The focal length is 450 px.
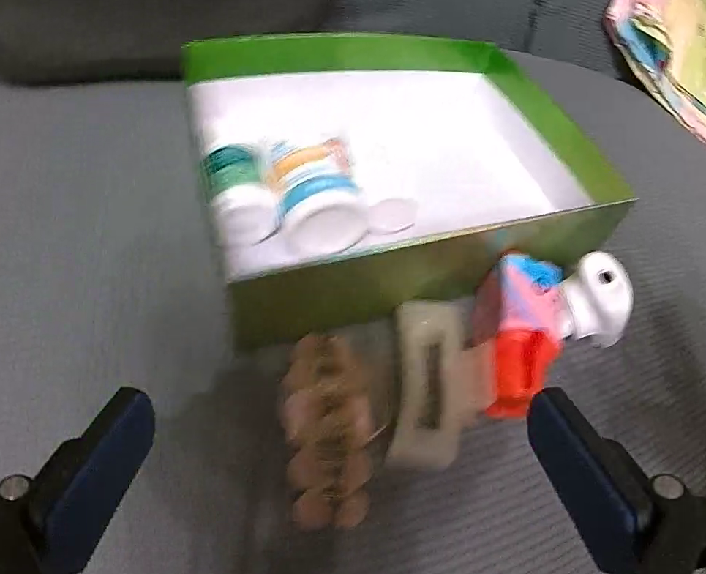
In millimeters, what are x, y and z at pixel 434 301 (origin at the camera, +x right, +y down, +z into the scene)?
(47, 8, 257)

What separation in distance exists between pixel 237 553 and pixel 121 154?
274mm

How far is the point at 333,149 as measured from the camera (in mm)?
255

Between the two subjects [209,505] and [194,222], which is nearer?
[209,505]

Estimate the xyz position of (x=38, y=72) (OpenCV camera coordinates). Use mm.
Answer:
(-275, -184, 288)

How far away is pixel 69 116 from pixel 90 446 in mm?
337

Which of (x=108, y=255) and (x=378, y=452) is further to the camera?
(x=108, y=255)

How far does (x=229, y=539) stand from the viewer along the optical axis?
173mm

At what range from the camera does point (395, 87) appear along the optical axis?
356 mm

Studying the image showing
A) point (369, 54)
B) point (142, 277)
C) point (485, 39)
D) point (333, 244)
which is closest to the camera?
point (142, 277)

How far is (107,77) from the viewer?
0.324m

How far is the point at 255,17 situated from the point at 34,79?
0.689 ft

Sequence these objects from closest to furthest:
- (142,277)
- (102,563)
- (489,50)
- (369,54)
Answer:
(102,563), (142,277), (369,54), (489,50)

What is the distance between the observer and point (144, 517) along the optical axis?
0.555 ft

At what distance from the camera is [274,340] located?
22.8 cm

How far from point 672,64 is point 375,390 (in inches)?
30.92

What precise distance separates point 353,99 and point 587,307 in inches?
9.52

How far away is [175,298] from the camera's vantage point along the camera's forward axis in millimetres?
237

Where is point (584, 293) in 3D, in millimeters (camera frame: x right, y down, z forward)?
(142, 5, 250)

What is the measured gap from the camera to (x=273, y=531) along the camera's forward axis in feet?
0.590

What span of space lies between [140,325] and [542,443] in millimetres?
204

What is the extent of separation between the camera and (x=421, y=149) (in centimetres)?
34.7
